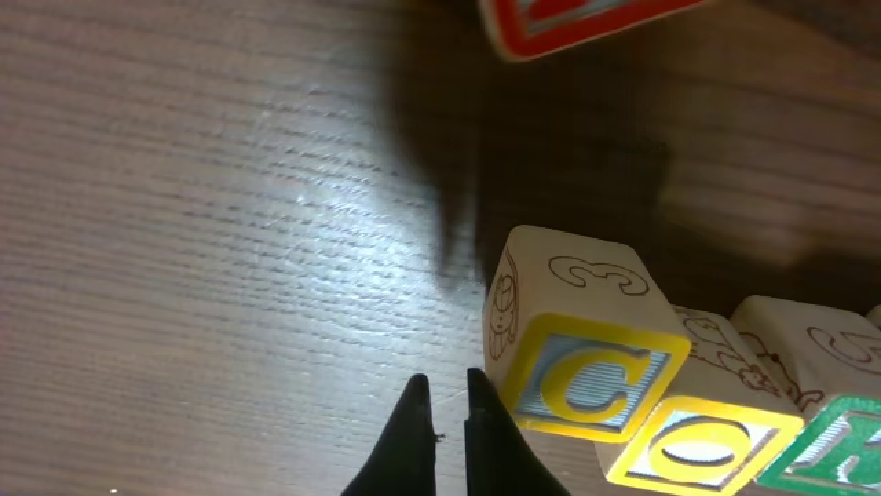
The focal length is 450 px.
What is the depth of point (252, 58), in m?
0.084
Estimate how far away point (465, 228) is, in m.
0.100
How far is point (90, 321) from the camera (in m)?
0.121
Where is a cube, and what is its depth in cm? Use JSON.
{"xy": [585, 342], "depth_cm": 7.5}
